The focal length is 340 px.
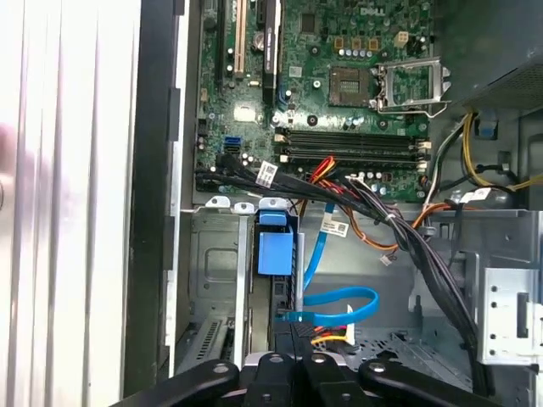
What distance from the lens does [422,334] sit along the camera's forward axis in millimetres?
360

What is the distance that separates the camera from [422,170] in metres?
0.355

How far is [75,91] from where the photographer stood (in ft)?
1.197

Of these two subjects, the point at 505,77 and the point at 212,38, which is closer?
the point at 505,77

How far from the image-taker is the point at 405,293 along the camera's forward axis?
0.369 metres

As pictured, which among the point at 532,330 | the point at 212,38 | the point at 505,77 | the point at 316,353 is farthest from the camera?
the point at 212,38

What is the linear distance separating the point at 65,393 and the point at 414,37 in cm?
53.4

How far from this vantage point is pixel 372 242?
0.349 meters

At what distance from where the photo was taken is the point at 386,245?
361 millimetres

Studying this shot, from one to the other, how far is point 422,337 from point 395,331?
2.7 cm

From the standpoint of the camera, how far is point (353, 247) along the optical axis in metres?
0.367

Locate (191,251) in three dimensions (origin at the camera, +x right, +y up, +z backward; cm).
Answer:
(-8.4, -4.7, -36.1)

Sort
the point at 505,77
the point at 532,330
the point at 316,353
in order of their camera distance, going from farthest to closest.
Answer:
the point at 505,77, the point at 532,330, the point at 316,353

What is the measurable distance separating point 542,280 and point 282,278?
0.162 meters

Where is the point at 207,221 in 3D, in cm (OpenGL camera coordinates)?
(-6.6, -1.6, -36.2)

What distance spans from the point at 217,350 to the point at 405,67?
33.0 centimetres

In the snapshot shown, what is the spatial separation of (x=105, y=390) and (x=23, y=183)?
243 mm

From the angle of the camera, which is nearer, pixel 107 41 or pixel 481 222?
pixel 481 222

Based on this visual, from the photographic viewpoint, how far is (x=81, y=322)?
0.362 meters

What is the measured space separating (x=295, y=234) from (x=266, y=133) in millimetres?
162

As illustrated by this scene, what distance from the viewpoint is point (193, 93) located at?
1.072ft

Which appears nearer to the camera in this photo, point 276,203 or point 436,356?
point 276,203

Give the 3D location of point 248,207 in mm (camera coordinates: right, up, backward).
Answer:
(-13, 0, -209)
